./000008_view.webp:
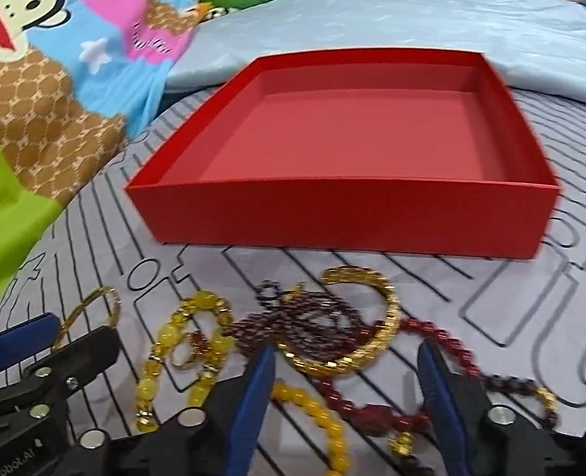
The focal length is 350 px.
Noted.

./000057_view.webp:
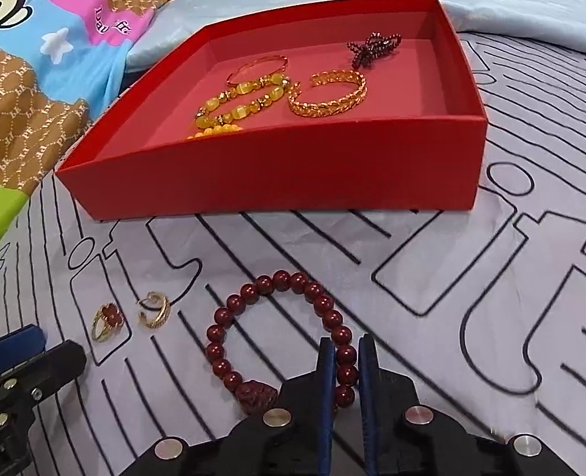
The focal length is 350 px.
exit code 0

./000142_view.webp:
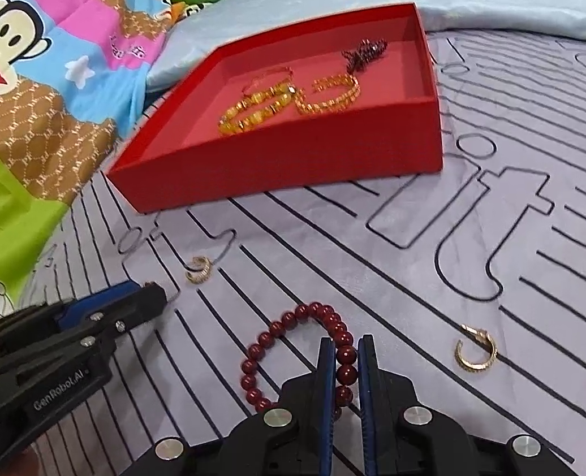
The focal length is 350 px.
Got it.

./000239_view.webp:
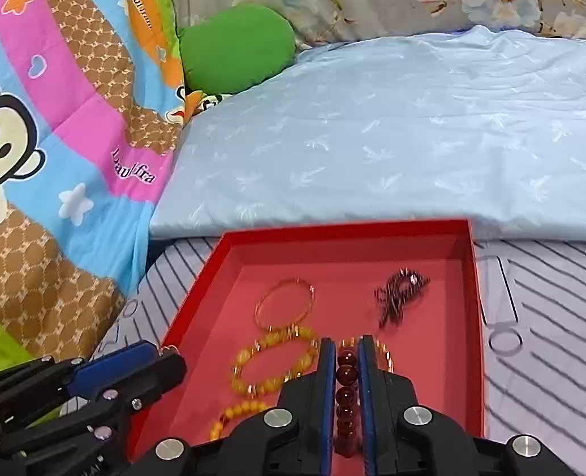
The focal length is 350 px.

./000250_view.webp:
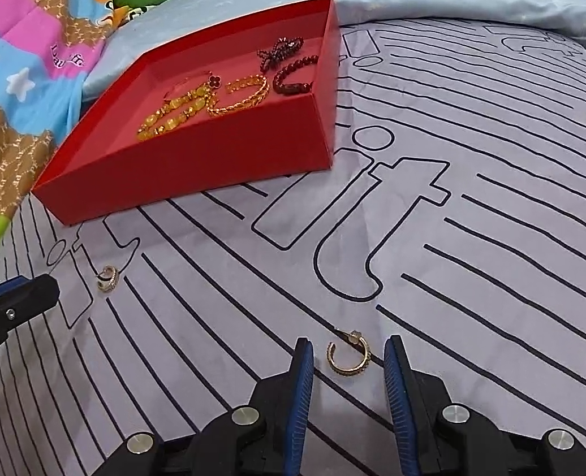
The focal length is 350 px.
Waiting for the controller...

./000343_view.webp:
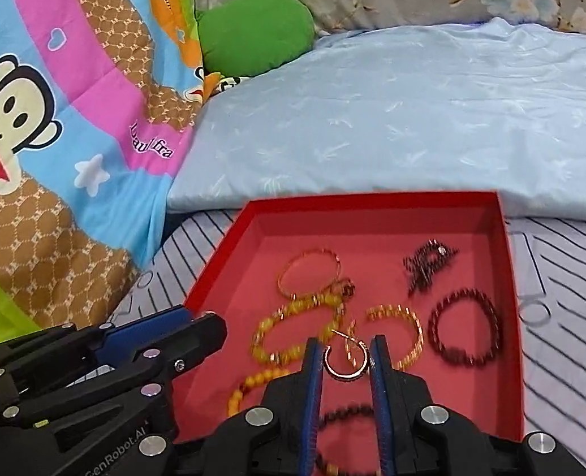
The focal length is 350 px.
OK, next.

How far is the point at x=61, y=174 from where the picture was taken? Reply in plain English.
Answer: Depth: 15.9in.
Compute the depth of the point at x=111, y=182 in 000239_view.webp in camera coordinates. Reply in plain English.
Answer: It's roughly 20.3in from the lens.
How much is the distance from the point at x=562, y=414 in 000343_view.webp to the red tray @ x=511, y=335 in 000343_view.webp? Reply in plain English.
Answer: Approximately 2.6in.
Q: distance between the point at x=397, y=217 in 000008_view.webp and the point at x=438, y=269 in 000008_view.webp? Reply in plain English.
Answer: Around 1.5in, point to point.
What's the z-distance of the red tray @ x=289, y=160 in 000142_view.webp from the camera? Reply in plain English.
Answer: I'd estimate 8.1in.
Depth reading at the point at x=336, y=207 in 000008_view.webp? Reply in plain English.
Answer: It's 6.6in away.
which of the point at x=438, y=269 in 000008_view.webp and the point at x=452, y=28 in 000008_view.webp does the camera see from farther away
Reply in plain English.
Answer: It would be the point at x=452, y=28 in 000008_view.webp.
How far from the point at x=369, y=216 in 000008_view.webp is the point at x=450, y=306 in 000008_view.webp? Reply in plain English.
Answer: Close to 2.3in.
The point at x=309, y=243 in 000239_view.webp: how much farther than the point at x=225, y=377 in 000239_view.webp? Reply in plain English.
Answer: 2.1in behind.
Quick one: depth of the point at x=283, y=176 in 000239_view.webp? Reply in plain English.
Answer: Maybe 17.2in.
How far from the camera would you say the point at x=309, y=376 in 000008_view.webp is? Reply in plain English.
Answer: It's about 5.8in away.
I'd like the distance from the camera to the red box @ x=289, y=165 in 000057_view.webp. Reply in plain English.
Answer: Approximately 5.8in.
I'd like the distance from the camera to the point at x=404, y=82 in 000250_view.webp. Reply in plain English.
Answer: Approximately 9.4in.
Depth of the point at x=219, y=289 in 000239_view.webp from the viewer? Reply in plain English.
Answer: The depth is 13.5in.
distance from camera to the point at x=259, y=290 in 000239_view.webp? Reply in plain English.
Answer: Depth: 13.7in.
